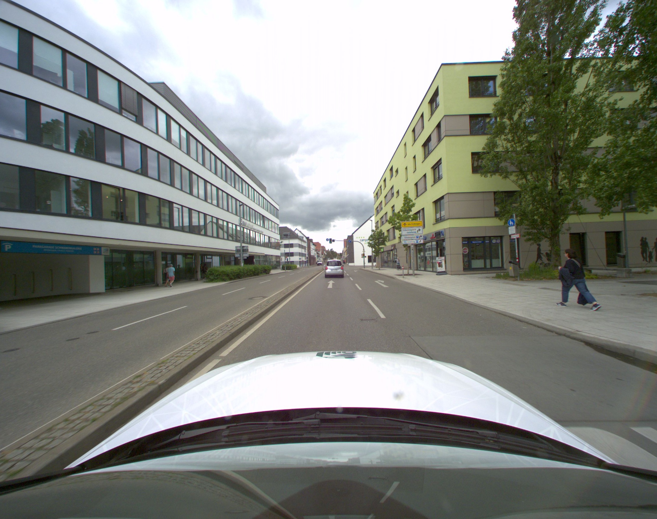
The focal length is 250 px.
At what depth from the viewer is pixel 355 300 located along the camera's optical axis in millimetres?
9480

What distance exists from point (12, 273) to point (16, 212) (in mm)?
5956

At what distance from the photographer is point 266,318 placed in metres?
6.44

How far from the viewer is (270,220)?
170 ft

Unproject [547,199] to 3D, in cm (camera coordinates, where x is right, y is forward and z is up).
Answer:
(1143, 1312, 308)

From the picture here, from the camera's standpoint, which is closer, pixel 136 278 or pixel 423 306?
pixel 423 306

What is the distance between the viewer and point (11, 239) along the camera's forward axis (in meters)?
10.5

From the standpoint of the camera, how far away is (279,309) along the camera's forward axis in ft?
25.4

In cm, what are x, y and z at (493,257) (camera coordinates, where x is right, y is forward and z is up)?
(1434, 2198, 3)

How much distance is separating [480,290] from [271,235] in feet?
149

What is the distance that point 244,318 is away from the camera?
19.7 feet

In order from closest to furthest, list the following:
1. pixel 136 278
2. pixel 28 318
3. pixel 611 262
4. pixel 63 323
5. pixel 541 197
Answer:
pixel 63 323
pixel 28 318
pixel 541 197
pixel 611 262
pixel 136 278

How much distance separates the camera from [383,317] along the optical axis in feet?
21.2

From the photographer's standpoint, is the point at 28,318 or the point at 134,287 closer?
the point at 28,318

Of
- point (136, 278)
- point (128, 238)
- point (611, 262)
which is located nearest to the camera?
point (128, 238)

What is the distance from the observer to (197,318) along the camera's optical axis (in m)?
6.90

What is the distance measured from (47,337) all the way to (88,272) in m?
12.3

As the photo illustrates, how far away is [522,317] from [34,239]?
1824cm

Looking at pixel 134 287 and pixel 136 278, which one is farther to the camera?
pixel 136 278

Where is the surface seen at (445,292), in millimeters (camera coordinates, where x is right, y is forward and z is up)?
(4920, 10787, -1493)

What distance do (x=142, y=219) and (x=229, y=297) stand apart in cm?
1245

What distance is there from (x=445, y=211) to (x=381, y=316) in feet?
50.1

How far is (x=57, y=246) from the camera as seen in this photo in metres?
12.3
